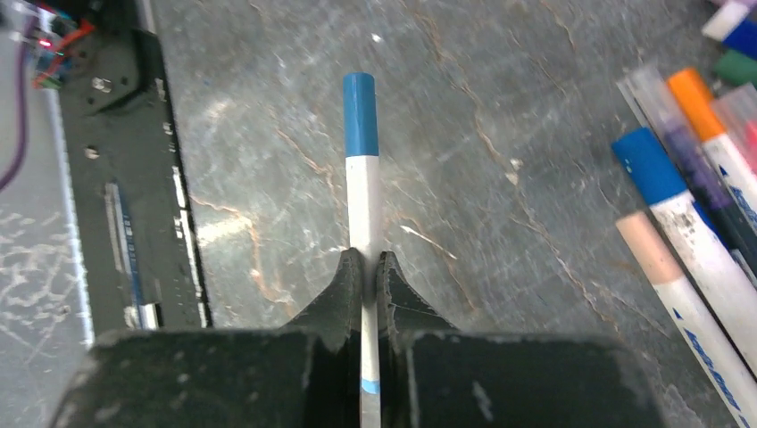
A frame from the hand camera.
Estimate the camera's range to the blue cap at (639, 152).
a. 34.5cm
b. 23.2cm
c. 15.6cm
c. 15.6cm
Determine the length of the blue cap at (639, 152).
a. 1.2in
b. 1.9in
a. 1.2in
